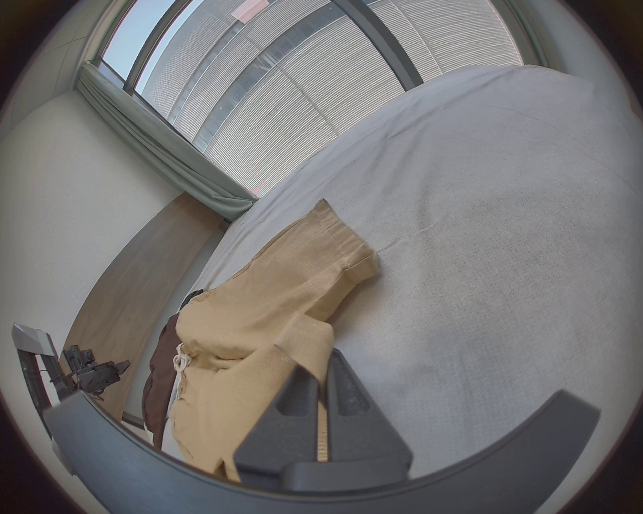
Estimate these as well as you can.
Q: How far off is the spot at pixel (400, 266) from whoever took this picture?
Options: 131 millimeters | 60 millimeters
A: 131 millimeters
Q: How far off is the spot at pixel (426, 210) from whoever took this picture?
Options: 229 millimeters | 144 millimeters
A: 144 millimeters
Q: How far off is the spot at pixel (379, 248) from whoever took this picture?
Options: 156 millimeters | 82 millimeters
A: 156 millimeters
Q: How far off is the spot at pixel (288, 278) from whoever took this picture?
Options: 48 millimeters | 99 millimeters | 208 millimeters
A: 208 millimeters
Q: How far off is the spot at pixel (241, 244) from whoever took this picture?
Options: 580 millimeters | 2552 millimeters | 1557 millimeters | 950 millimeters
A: 580 millimeters
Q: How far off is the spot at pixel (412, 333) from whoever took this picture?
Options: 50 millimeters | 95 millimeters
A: 95 millimeters
